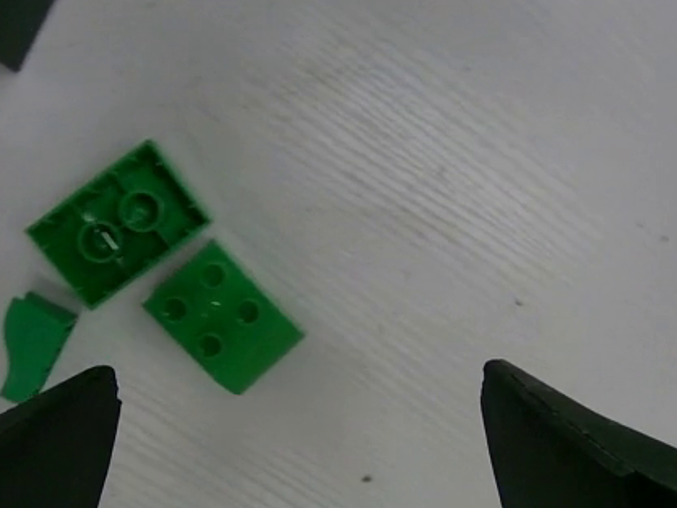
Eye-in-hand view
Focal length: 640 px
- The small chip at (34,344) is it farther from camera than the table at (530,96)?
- No
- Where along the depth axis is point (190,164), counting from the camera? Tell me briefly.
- Estimated at 21.9 centimetres.
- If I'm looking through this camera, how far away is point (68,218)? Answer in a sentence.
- It's 19.6 centimetres away.
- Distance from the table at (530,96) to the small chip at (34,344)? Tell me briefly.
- Roughly 19.0 centimetres.
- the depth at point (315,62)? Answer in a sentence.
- It's 22.3 centimetres away.
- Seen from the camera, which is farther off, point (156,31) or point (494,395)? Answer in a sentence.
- It's point (156,31).
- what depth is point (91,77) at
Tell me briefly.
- Looks like 21.2 centimetres.
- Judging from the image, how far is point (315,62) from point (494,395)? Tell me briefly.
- Approximately 13.5 centimetres.
